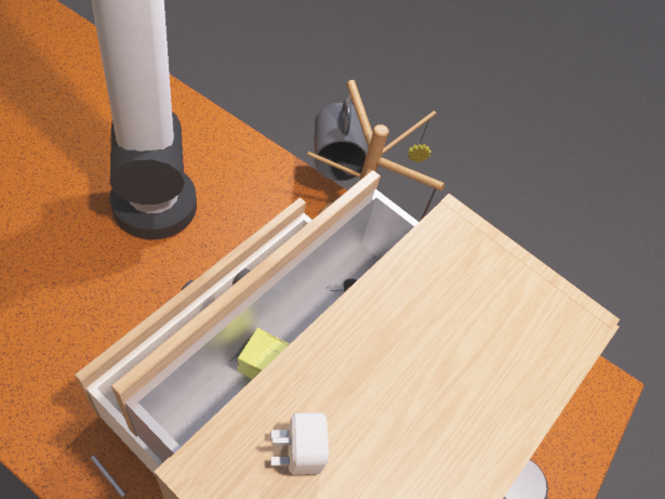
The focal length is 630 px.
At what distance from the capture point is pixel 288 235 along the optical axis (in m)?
0.888

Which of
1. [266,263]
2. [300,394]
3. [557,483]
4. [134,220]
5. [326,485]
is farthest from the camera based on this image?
[134,220]

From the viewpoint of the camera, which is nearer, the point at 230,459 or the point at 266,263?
the point at 230,459

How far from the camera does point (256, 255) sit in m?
0.851

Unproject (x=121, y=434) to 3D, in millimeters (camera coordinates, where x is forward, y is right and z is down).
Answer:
(760, -256, 225)

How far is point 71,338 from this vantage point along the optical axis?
2.872 ft

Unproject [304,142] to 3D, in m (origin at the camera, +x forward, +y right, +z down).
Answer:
(2.179, -0.098, -0.372)

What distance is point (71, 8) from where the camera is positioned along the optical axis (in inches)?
93.97

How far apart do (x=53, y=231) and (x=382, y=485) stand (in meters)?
0.684

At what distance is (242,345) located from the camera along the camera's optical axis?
2.338 feet

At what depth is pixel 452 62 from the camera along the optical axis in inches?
99.69

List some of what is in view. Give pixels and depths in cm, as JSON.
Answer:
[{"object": "mug", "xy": [340, 130], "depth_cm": 97.0}, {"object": "plug", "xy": [303, 444], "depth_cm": 48.9}]

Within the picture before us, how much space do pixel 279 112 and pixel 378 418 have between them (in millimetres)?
1820

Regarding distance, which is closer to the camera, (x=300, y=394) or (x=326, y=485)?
(x=326, y=485)

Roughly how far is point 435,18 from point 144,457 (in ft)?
7.823

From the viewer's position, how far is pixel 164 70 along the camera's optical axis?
0.769m

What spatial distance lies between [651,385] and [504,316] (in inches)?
58.04

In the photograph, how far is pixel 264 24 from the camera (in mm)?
2495
